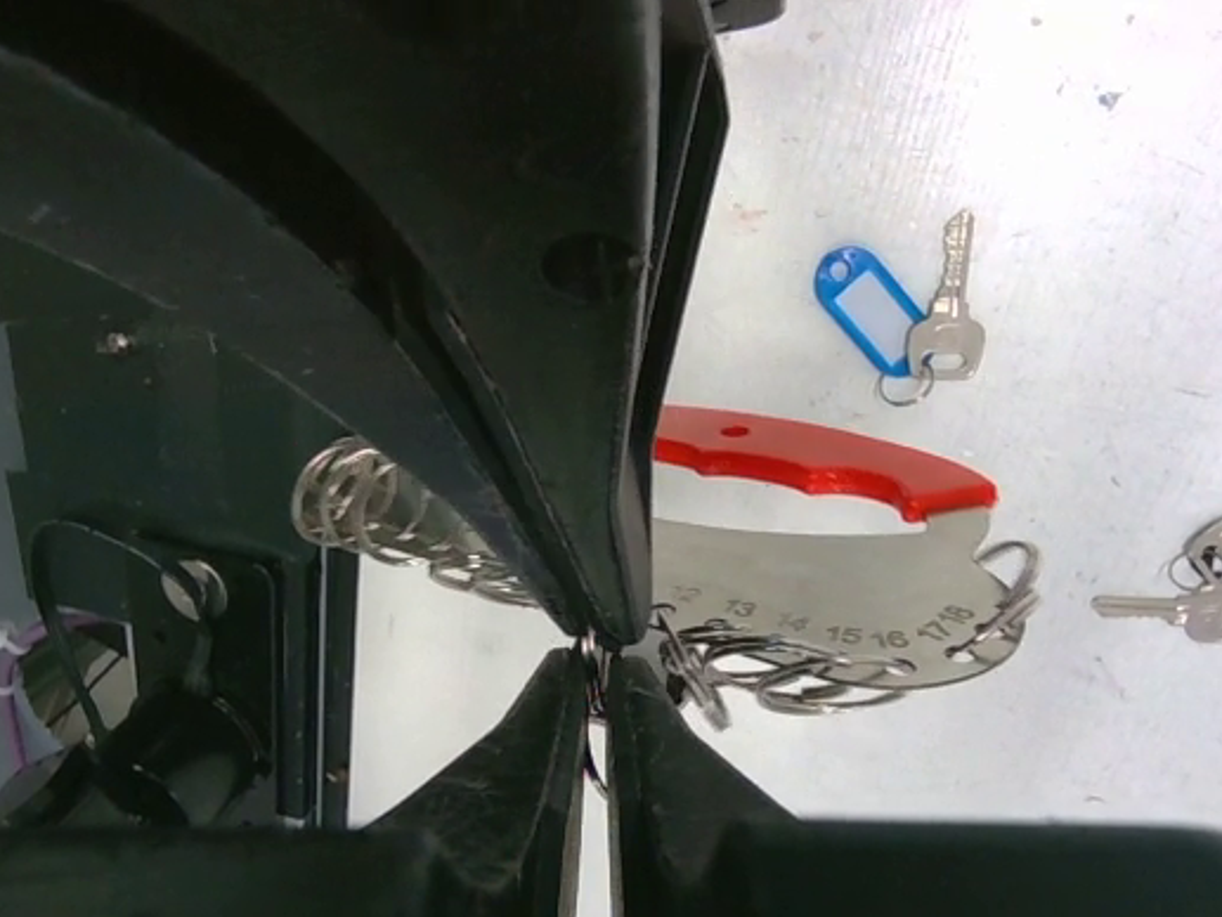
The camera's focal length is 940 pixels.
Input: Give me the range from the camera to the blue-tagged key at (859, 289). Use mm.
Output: The distance between the lens and the blue-tagged key at (859, 289) is 302 mm.
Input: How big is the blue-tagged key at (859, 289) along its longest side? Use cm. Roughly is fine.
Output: The maximum extent of the blue-tagged key at (859, 289) is roughly 4 cm.
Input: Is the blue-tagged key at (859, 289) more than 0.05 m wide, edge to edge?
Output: No
